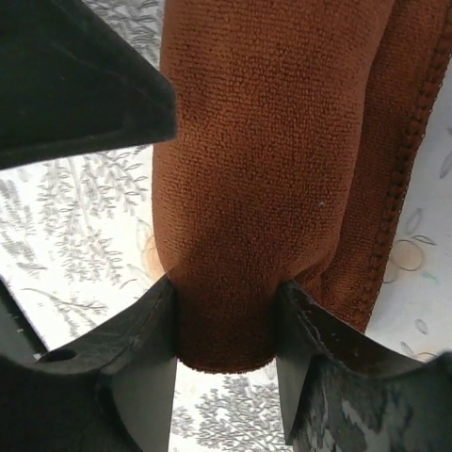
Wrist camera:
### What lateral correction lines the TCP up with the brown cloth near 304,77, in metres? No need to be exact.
0.02 metres to the right

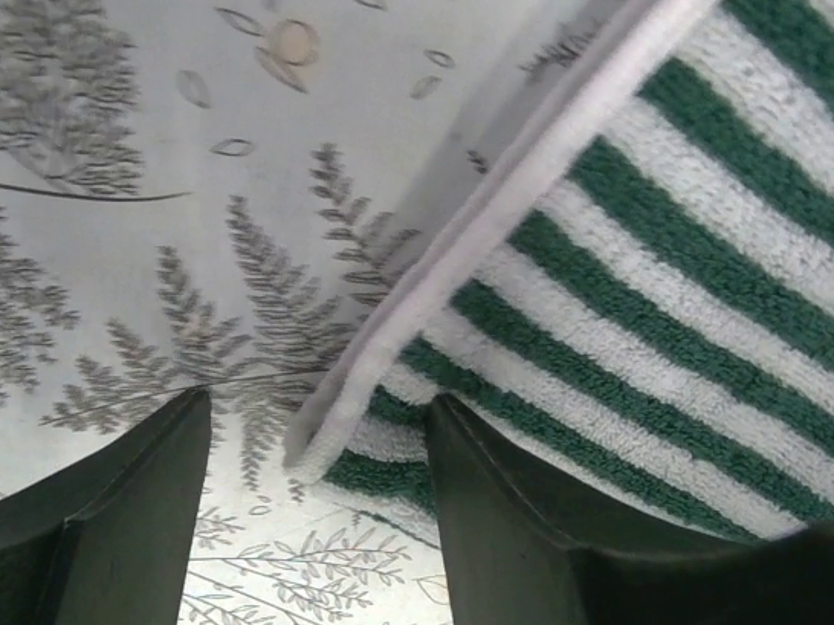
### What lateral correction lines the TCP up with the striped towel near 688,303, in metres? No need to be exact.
0.08 metres to the right

